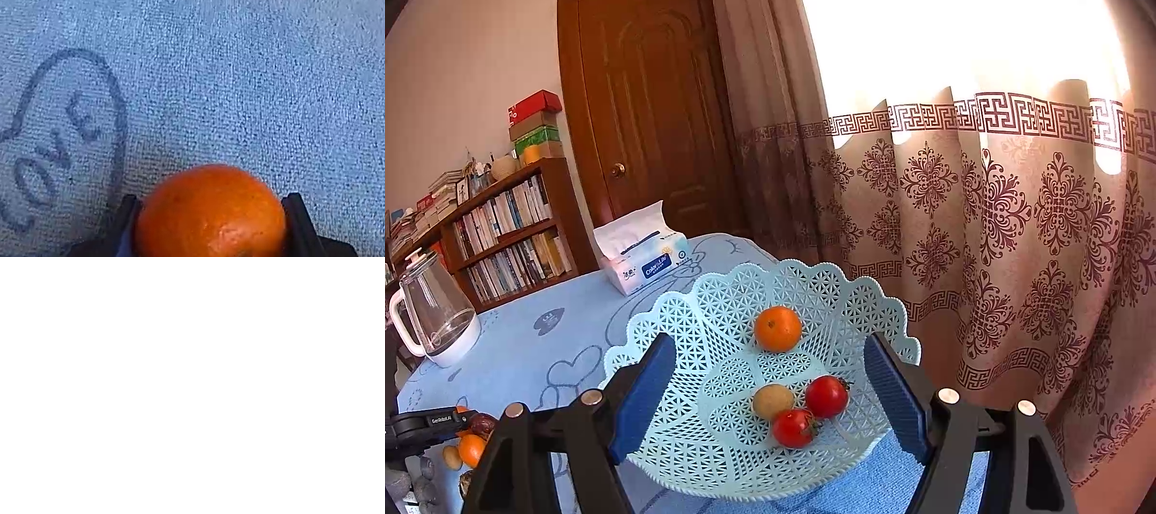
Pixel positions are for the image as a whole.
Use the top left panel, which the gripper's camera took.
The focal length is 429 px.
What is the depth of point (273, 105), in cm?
16.0
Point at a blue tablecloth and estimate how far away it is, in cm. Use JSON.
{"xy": [217, 26], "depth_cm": 17.7}
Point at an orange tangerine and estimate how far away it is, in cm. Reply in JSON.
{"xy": [211, 237], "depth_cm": 9.3}
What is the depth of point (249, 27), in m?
0.18
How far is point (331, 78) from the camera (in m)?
0.17
